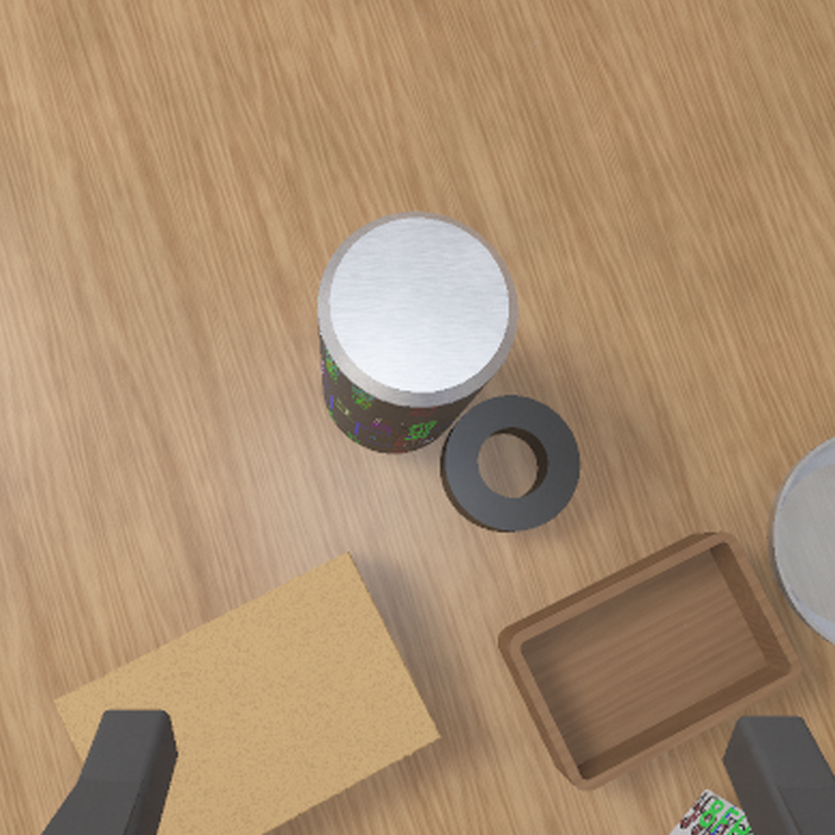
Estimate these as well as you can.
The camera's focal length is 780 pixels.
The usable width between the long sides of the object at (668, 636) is 0.06 metres.
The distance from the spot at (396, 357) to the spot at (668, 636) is 0.20 metres.
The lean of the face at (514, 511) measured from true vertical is 90 deg.
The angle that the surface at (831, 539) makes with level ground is 0 deg.
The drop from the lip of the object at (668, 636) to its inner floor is 0.02 metres.
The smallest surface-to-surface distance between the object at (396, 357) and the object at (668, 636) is 0.09 metres.
